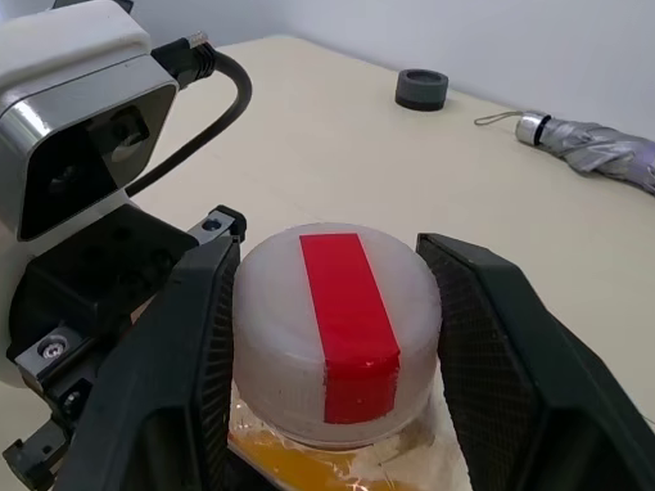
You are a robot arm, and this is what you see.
[request] Would the gripper, opening to 7 cm, be too small for the red-and-white cap at pixel (337,306)?
[reply] No.
[request] Is a gripper opening of 3 cm wide enough to fit around the red label strip at pixel (358,343)?
[reply] Yes.
